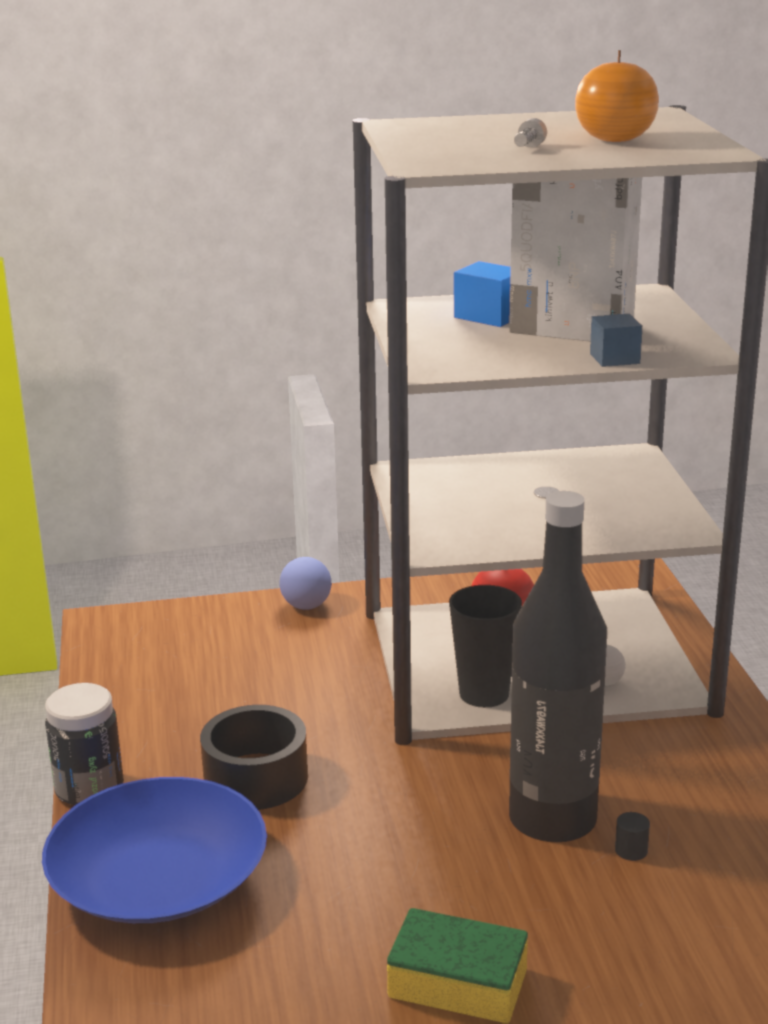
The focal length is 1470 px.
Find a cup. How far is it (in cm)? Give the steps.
Pixel: (484, 642)
Endpoints: (485, 584), (485, 707)
Apparent span = 707 - 584 = 123 px
Real span ≈ 11.7 cm
Distance from the camera = focal length × real span / apparent span = 1470 × 11.7 / 123 = 139.8 cm
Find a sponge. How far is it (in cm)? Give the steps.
Pixel: (458, 964)
Endpoints: (391, 949), (523, 978)
Apparent span = √((523 - 391)² + (978 - 949)²) = 135 px
Real span ≈ 9.8 cm
Distance from the camera = focal length × real span / apparent span = 1470 × 9.8 / 135 = 106.7 cm
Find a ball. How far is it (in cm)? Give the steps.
Pixel: (305, 583)
Endpoints: (287, 564), (323, 600)
Apparent span = √((323 - 287)² + (600 - 564)²) = 51 px
Real span ≈ 5.5 cm
Distance from the camera = focal length × real span / apparent span = 1470 × 5.5 / 51 = 158.5 cm
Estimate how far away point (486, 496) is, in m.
1.429
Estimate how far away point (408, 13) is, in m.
3.346
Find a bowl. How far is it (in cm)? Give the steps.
Pixel: (154, 849)
Endpoints: (42, 866), (265, 834)
Apparent span = √((265 - 42)² + (866 - 834)²) = 225 px
Real span ≈ 17.8 cm
Distance from the camera = focal length × real span / apparent span = 1470 × 17.8 / 225 = 116.3 cm
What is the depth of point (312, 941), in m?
1.134
